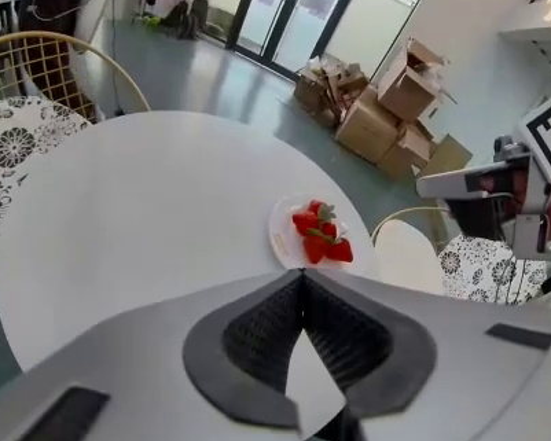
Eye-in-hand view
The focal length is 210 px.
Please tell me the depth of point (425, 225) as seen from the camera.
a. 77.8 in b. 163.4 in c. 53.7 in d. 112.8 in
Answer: a. 77.8 in
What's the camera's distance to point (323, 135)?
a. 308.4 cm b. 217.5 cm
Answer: b. 217.5 cm
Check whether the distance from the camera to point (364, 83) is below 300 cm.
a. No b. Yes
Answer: b. Yes
